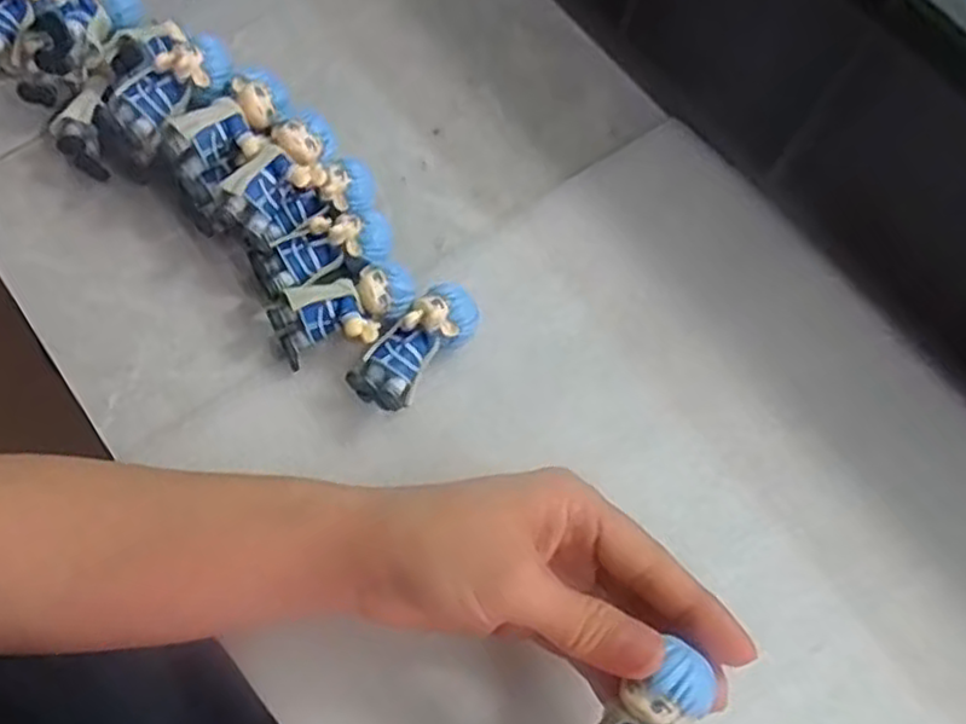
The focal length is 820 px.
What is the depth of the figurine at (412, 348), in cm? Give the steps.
Opposite edges: (465, 290), (364, 402)
True size: about 6.3 cm
Size in the image = sqrt((465 - 364)^2 + (402 - 290)^2) = 151 px
Distance from the camera = focal length * true size / size in the image = 820 * 6.3 / 151 = 34.2 cm
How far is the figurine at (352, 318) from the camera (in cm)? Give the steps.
Opposite edges: (274, 334), (414, 290)
True size: about 6.3 cm
Size in the image = sqrt((414 - 274)^2 + (334 - 290)^2) = 147 px
Distance from the camera = focal length * true size / size in the image = 820 * 6.3 / 147 = 35.1 cm
